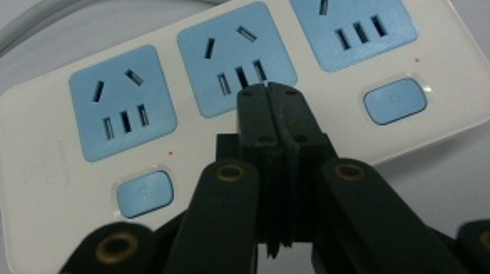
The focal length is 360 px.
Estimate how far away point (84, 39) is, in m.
0.171
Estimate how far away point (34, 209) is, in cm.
11.9
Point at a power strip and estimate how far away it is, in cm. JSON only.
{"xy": [352, 34], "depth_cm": 12.2}
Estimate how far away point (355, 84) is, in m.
0.117
